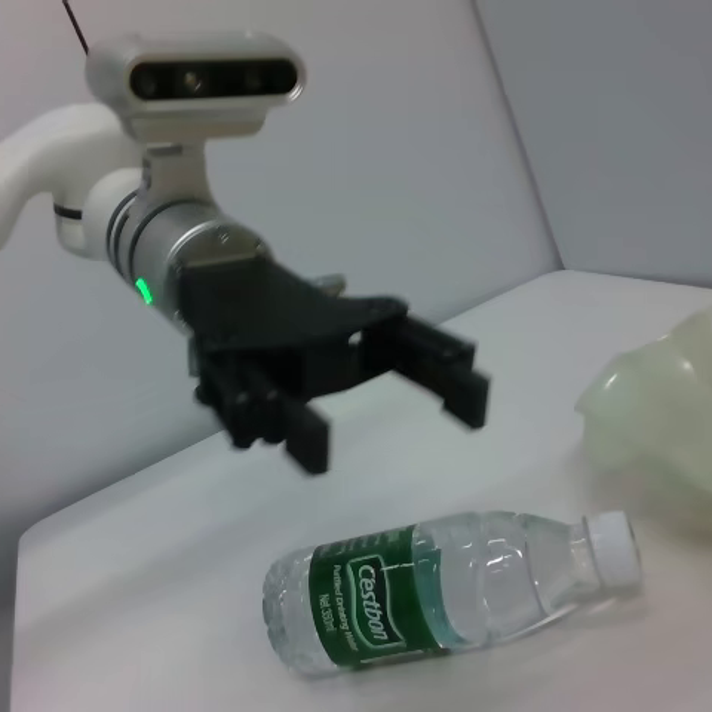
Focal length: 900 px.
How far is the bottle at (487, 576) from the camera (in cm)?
42.6
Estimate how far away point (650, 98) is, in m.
0.717
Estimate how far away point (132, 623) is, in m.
0.589
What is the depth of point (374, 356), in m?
0.380
